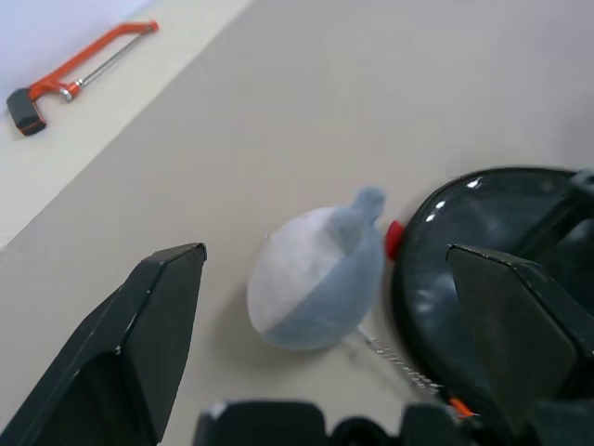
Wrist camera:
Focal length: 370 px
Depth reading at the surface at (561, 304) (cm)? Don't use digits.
Seven centimetres.

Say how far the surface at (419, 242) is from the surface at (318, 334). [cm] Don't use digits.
Nine centimetres.

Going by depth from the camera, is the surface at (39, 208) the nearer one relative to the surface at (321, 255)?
No.

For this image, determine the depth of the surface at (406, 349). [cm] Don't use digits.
Twenty centimetres.

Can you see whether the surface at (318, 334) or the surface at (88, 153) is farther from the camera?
The surface at (88, 153).

